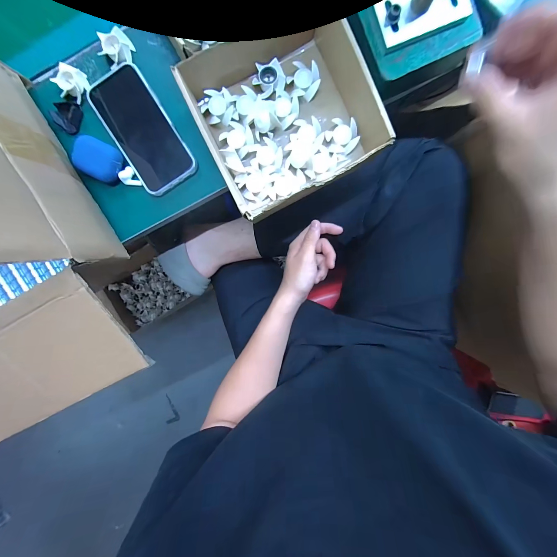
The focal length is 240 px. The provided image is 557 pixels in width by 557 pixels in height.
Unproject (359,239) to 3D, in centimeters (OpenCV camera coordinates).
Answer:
(14.3, -6.9, 42.4)

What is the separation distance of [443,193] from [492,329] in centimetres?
36.1

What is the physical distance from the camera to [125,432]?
1.234 metres

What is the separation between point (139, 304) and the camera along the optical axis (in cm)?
102.5

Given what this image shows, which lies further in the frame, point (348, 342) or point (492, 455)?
point (348, 342)

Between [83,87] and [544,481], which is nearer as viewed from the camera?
[544,481]

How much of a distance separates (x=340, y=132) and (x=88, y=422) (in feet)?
5.392

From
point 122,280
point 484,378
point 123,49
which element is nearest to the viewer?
point 123,49

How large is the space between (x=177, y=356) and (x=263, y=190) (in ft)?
4.110

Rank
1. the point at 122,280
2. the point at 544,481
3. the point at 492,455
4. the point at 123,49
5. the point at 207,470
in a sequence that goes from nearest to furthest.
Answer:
the point at 544,481
the point at 492,455
the point at 207,470
the point at 123,49
the point at 122,280

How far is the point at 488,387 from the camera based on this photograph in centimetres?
60.5

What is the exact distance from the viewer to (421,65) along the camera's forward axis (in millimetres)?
295

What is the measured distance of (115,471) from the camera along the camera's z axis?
121.4 cm

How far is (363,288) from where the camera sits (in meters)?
0.472

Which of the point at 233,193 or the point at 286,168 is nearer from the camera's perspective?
the point at 233,193

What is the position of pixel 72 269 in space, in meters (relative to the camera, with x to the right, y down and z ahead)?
(-0.219, -0.010, 0.257)

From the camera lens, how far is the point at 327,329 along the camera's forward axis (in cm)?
47.2

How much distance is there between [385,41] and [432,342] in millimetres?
430

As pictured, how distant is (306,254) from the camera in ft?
1.199

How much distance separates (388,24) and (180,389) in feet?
4.919

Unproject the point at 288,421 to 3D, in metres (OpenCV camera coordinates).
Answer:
(0.014, 0.191, 0.323)

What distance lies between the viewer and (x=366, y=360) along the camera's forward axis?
0.378 meters

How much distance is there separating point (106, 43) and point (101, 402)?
1.436 meters
